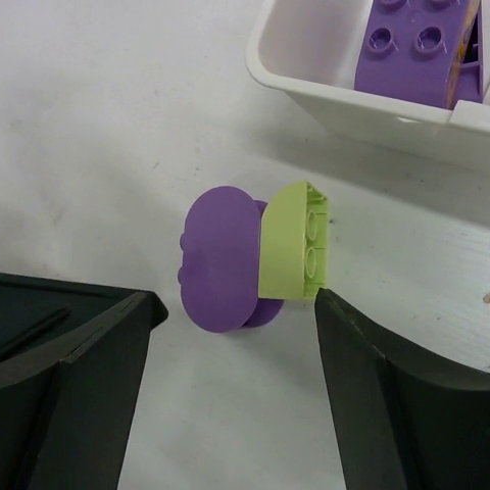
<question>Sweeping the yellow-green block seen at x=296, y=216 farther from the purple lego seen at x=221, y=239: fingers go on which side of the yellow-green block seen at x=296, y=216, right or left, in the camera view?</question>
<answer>left</answer>
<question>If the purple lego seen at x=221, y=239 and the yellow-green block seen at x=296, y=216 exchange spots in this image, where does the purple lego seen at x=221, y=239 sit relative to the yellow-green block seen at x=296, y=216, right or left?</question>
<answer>right</answer>
